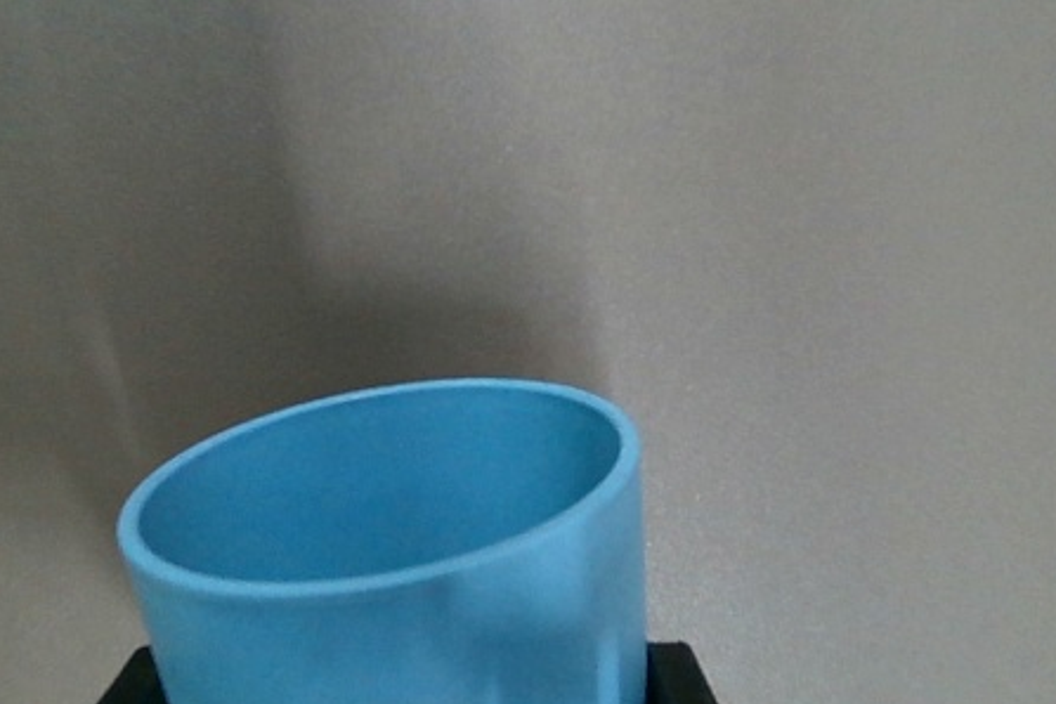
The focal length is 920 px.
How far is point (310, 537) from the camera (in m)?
0.17
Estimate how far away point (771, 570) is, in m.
0.19
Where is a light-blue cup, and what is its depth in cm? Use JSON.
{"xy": [390, 579], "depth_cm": 10.5}
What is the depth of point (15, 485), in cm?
17.1
